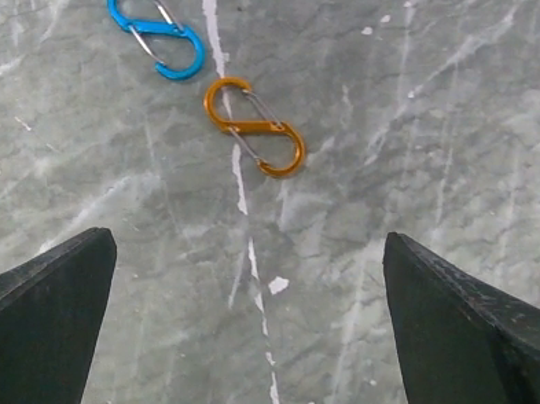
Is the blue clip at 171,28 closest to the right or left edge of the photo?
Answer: Left.
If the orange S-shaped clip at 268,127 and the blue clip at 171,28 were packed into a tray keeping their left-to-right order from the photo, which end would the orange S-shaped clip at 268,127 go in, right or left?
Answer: Right.
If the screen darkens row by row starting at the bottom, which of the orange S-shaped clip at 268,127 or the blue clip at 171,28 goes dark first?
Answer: The orange S-shaped clip.
